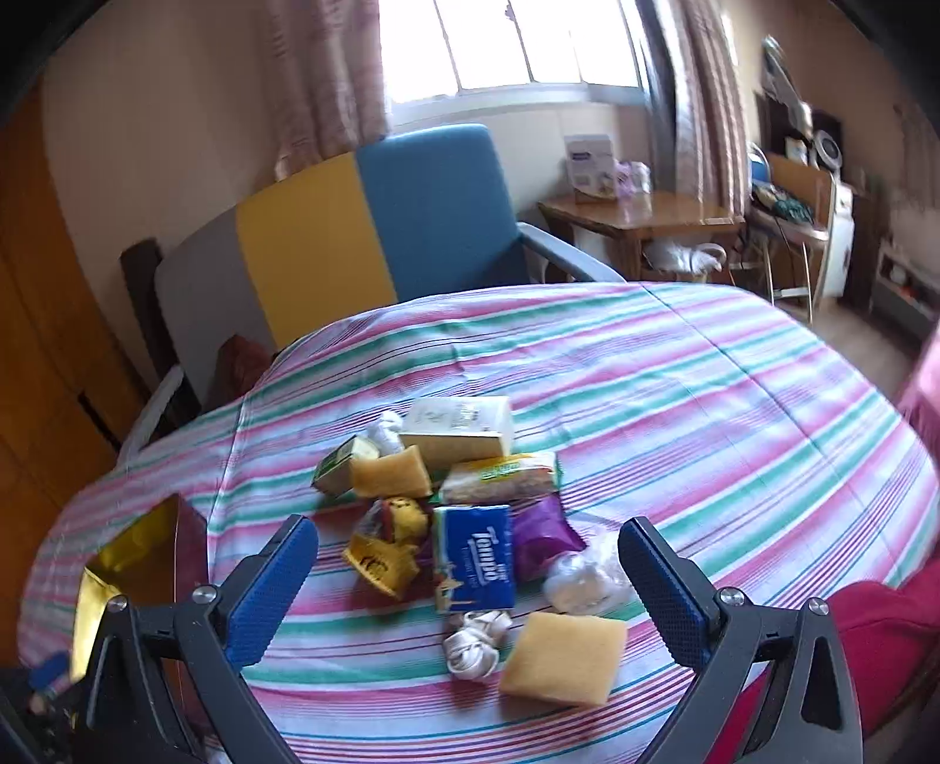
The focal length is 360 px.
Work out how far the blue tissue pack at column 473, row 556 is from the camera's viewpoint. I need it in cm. 22.9 cm.
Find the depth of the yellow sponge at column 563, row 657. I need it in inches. 6.7 in.
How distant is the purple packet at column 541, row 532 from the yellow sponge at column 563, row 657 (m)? 0.093 m.
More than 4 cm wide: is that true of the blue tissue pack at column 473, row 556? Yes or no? Yes.
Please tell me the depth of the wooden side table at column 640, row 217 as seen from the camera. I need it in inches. 32.0 in.
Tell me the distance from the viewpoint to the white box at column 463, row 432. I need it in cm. 31.6 cm.
